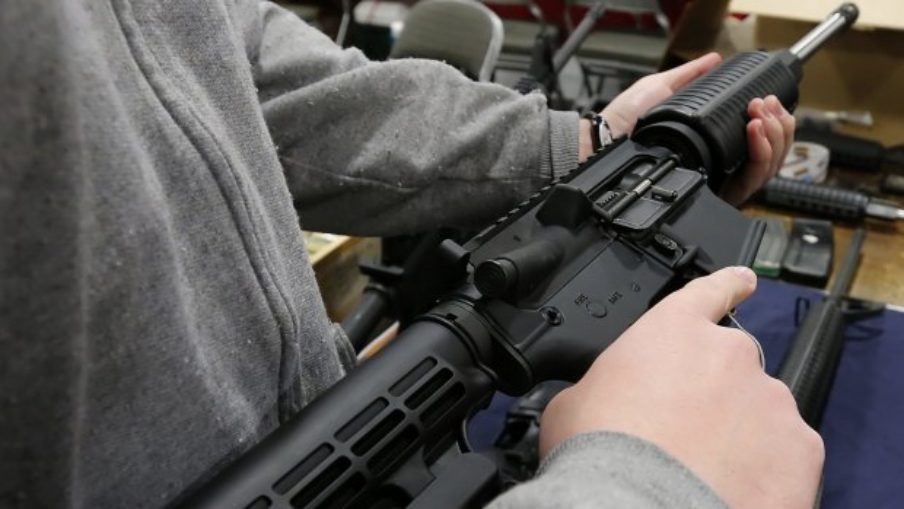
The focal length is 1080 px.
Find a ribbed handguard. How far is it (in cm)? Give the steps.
Pixel: (722, 110)
Opposite edges: (643, 143), (796, 59)
Span in the image = √((796 - 643)² + (143 - 59)²) = 175 px
Real span ≈ 14.0 cm
Distance = focal length · real span / span in the image = 1080 · 14.0 / 175 = 86.4 cm
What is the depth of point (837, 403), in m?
0.979
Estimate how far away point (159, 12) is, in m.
0.577
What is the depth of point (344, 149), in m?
0.800
